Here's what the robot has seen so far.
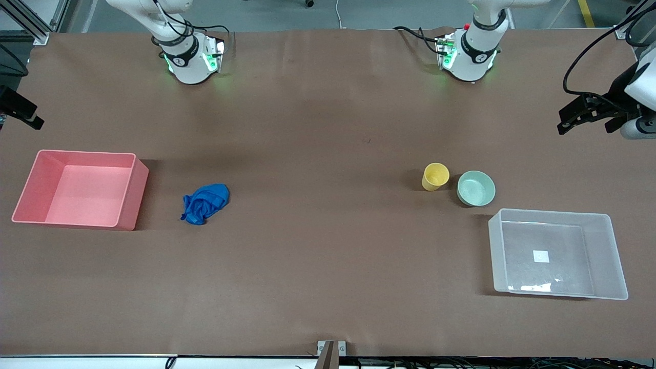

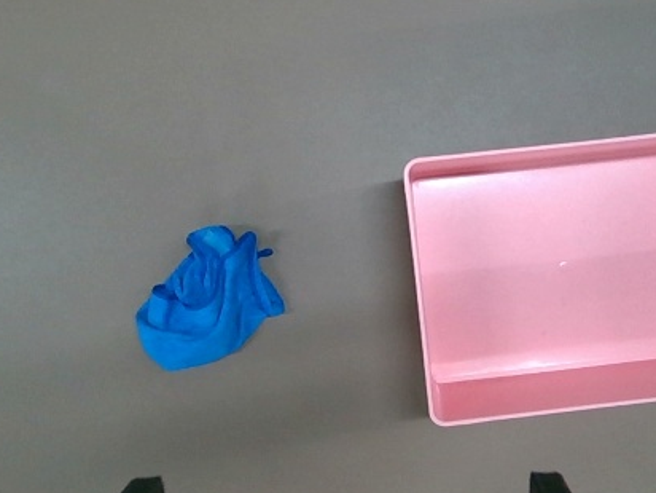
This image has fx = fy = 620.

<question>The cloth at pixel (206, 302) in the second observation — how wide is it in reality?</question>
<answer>10.5 centimeters</answer>
